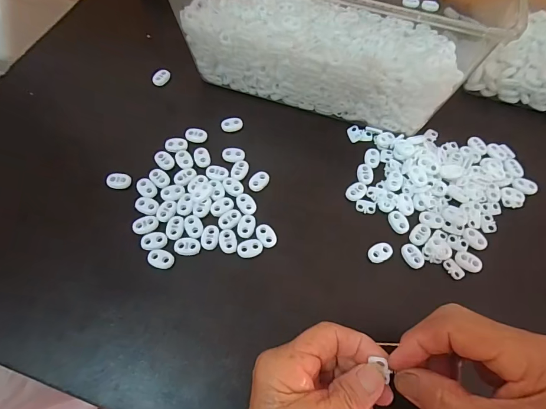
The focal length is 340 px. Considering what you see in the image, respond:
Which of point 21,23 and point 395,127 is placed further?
point 21,23

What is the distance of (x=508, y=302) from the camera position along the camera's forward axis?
0.929 ft

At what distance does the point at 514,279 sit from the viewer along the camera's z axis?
295mm

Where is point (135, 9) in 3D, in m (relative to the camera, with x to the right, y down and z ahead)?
(-0.177, -0.252, 0.445)

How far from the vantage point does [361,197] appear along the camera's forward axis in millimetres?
333

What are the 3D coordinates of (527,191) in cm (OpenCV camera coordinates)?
(25.0, -1.3, 33.9)

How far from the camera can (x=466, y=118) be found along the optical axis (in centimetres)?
38.7

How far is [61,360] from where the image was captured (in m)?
0.26

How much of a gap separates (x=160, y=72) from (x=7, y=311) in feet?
0.92

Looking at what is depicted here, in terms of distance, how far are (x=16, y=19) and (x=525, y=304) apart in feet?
2.42

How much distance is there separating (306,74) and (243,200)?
0.442 ft

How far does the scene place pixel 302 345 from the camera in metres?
0.20

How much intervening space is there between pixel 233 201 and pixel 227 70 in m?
0.15

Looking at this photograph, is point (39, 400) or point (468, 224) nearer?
point (468, 224)

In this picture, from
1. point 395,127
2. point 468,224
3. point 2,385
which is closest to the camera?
point 468,224

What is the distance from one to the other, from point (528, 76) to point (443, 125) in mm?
99

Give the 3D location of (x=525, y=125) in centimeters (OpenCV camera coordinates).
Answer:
(28.3, -8.9, 38.7)

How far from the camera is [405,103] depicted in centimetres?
32.6

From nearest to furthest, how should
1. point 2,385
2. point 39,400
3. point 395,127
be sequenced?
point 395,127 < point 2,385 < point 39,400

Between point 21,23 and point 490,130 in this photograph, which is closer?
point 490,130

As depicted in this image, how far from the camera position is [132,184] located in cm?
33.2

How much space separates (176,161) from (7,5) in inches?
16.71

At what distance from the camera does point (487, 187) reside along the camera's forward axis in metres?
0.33
